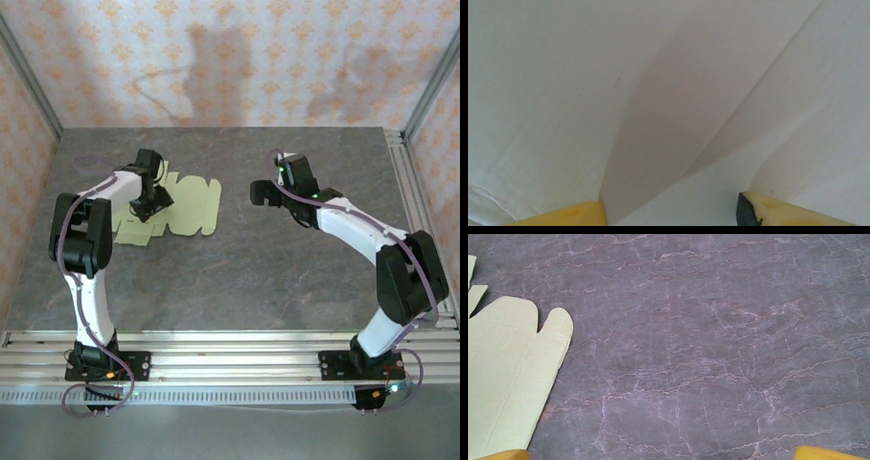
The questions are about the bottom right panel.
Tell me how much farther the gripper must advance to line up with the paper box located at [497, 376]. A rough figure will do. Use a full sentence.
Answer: Looking down the gripper's axis, the fingertips are behind the paper box located at [497, 376] by 18 cm.
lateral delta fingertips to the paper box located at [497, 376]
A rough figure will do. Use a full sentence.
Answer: For the fingers to line up with the paper box located at [497, 376], the hand should shift 18 cm left.
